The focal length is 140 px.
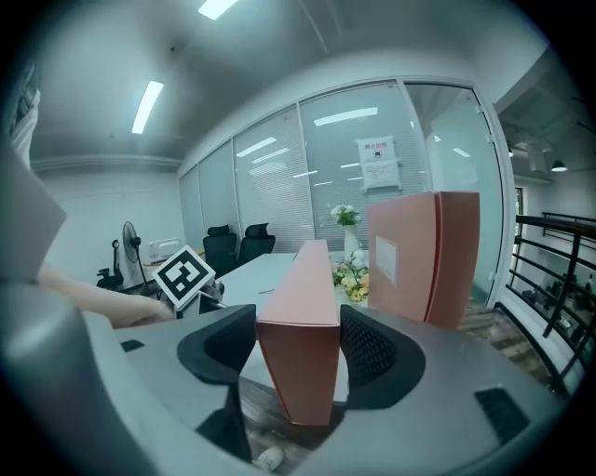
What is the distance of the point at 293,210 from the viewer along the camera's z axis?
60.32 inches

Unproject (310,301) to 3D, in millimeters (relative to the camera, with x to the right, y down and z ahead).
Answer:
(11, 47, 98)

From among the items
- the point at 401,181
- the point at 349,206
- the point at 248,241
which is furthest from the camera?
the point at 248,241

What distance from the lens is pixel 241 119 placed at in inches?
64.48

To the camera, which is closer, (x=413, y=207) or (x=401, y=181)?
(x=413, y=207)

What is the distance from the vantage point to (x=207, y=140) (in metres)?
2.079

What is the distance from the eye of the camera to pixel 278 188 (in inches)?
61.70

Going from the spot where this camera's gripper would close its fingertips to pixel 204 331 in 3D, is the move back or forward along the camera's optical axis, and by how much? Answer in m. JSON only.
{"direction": "back", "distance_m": 0.059}

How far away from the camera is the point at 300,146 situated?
1355 mm

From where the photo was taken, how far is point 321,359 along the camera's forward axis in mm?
78

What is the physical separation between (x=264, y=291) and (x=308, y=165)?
4.185 ft

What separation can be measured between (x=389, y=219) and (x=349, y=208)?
23.03 inches

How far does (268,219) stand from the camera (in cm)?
171.3

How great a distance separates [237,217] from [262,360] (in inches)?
77.67

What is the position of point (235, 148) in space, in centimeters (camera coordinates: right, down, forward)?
(-89.6, -132.0, 178.1)

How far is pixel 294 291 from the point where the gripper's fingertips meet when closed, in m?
0.012

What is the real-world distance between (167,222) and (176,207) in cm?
44.0

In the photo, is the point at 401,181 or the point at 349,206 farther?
the point at 401,181

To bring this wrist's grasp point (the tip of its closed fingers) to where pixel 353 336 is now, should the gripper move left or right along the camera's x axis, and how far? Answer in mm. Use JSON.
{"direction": "right", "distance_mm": 40}

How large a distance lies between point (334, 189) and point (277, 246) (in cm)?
93.3

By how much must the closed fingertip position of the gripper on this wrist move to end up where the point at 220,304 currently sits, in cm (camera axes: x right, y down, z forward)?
(-8.6, 2.9, 4.5)

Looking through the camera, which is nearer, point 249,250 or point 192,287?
point 192,287

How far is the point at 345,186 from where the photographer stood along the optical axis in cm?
124.4

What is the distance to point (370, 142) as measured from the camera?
104.6cm

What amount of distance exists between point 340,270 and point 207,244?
6.457ft

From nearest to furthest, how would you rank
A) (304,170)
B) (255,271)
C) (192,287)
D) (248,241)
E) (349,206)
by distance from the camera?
(192,287) → (349,206) → (255,271) → (304,170) → (248,241)

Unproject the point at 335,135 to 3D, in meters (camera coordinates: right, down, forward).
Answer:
(0.390, -1.002, 1.173)
